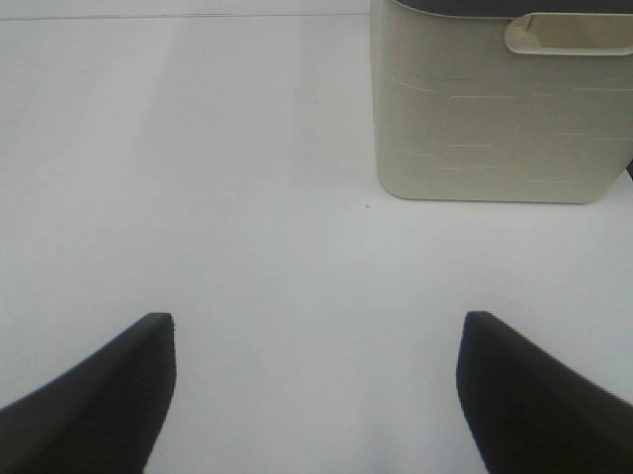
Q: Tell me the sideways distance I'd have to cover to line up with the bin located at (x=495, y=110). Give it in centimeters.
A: Right by 13.9 centimeters
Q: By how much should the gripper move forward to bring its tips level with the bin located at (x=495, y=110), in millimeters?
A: 273 millimeters
